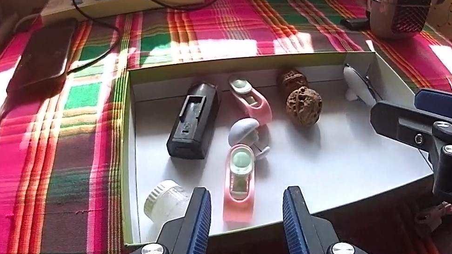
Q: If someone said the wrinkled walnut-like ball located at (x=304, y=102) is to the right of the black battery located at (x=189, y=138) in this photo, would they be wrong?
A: No.
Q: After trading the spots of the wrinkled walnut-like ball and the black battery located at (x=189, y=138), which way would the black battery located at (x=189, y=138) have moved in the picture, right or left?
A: Right.
